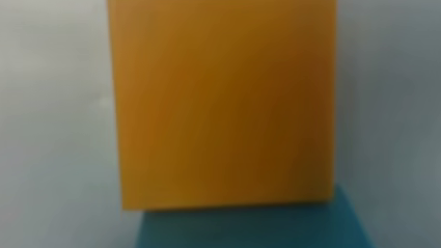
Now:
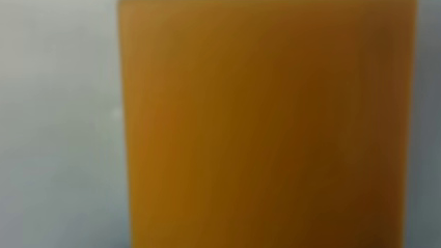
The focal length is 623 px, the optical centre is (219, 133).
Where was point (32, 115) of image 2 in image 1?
[33, 103]
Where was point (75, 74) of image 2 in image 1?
[69, 68]
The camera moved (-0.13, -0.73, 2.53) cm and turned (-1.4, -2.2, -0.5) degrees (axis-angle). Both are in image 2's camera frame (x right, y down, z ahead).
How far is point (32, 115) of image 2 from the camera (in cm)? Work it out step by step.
In image 1: (33, 103)
Lens distortion: small
With the camera's turn undone = (33, 103) rotated by (1.4, 2.2, 0.5) degrees = (59, 87)
Parallax in y = 87 - 115 = -28 px
Pixels from centre = 87 - 133 = -46 px
Depth = (focal length × move down - pixels from centre × move ahead) / parallax = (623 × (-0.73) - (-46) × 2.53) / (-28) = (-454.79 - (-116.38)) / (-28) = -338.41 / (-28) = 12.1 cm
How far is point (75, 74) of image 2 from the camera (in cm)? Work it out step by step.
In image 1: (69, 68)
Lens distortion: small
With the camera's turn undone = (69, 68) rotated by (1.4, 2.2, 0.5) degrees = (94, 52)
Parallax in y = 52 - 74 = -22 px
Pixels from centre = 52 - 133 = -81 px
Depth = (focal length × move down - pixels from centre × move ahead) / parallax = (623 × (-0.73) - (-81) × 2.53) / (-22) = (-454.79 - (-204.93)) / (-22) = -249.86 / (-22) = 11.4 cm
